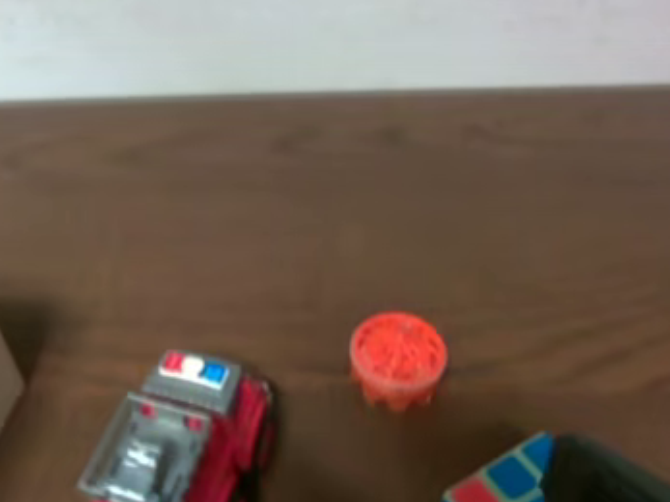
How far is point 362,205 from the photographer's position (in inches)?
18.86

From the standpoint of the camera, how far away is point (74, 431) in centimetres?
32.3

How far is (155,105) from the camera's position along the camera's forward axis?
1.890ft

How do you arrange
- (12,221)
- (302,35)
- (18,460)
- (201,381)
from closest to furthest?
(201,381)
(18,460)
(12,221)
(302,35)

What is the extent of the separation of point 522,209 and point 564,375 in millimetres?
149

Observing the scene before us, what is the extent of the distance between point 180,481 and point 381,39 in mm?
448

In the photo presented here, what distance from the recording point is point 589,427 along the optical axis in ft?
1.14

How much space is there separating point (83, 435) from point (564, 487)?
289mm

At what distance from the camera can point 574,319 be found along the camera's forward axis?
40.5 centimetres

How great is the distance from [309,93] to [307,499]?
40.0 cm

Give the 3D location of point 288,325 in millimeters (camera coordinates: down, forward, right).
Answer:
(46, 387, -30)

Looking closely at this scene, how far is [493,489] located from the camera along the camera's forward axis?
259mm

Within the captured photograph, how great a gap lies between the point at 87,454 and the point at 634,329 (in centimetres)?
32.3

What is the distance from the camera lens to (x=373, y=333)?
0.36 m

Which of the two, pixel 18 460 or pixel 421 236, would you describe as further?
pixel 421 236

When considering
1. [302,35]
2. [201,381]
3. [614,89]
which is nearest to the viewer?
[201,381]

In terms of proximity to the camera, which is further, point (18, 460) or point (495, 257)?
point (495, 257)

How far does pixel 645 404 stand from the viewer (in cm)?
36.1

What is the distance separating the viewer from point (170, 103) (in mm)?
580

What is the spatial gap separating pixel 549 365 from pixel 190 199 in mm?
273

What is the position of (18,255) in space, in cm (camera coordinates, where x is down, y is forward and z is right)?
(0.3, 41.9, -22.5)

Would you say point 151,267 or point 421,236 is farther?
point 421,236

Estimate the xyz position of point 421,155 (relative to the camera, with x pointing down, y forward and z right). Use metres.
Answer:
(-0.079, 0.530, 0.069)
